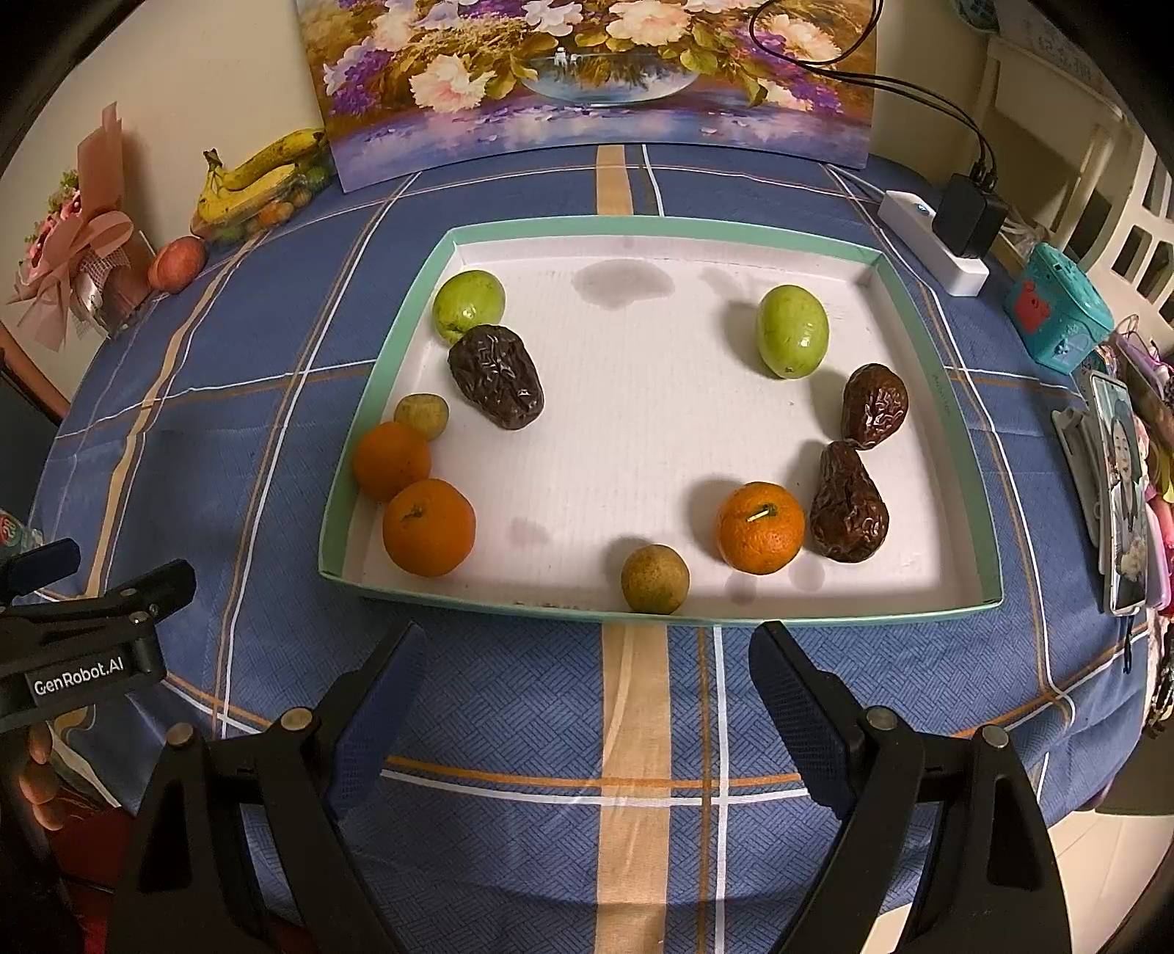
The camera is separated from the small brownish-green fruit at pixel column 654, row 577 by 0.155 metres.
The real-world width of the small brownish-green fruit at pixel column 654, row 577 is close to 0.025 metres.
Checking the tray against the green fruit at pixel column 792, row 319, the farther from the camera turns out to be the tray.
